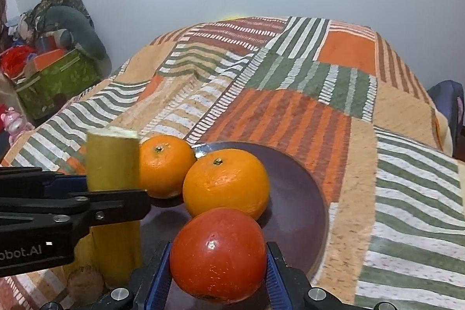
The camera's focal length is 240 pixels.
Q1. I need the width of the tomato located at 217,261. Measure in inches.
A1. Close to 1.6 in.

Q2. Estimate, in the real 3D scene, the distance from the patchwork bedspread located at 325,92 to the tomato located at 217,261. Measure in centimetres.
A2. It comes to 31.6 cm.

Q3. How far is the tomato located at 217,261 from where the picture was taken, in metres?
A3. Maybe 0.091 m.

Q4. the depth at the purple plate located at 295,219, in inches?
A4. Maybe 7.1 in.

